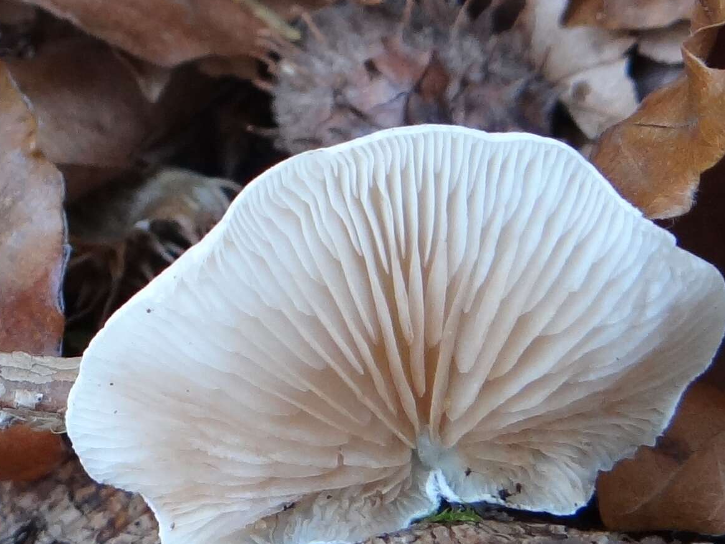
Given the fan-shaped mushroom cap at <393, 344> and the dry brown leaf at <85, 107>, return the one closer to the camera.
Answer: the fan-shaped mushroom cap
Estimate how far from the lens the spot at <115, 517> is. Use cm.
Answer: 8.9cm
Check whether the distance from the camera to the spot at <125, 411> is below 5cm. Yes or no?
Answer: no
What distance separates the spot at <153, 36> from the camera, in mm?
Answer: 97mm
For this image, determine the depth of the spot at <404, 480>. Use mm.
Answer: 89mm
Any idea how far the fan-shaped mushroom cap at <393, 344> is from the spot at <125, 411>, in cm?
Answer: 1.7cm
